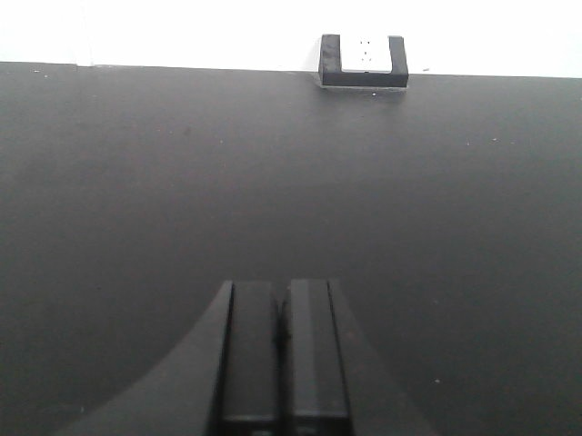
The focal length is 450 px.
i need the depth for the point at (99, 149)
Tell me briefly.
Roughly 53.2 cm from the viewpoint.
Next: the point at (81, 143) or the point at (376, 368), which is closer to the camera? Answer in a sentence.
The point at (376, 368) is closest.
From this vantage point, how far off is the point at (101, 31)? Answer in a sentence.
The depth is 79.7 cm.
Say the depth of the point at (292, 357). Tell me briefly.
Close to 8.7 cm.
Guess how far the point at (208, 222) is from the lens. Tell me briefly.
Roughly 41.0 cm from the viewpoint.
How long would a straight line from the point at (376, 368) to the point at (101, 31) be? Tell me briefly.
~85.1 cm
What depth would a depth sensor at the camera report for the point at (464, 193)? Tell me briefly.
Roughly 47.0 cm from the viewpoint.
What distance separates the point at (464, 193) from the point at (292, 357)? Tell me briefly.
roughly 43.0 cm
